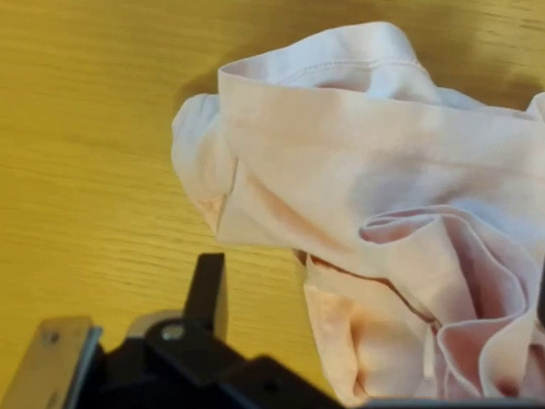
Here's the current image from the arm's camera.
- pixel of the shirt: (410,142)
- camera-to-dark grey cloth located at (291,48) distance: Not in view
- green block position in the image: No green block in view
